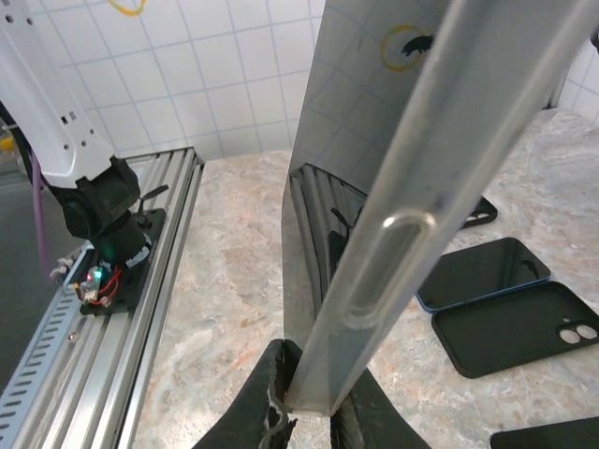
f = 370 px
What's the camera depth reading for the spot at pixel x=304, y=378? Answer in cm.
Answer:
Roughly 7.1 centimetres.
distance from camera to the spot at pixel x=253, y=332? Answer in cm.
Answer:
Depth: 39.8 centimetres.
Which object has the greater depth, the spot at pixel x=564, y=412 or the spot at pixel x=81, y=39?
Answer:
That would be the spot at pixel x=81, y=39.
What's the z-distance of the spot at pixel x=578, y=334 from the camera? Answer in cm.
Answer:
34.5 centimetres or so.
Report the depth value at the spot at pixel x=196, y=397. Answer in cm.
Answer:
The spot at pixel x=196, y=397 sits about 35.0 centimetres away.
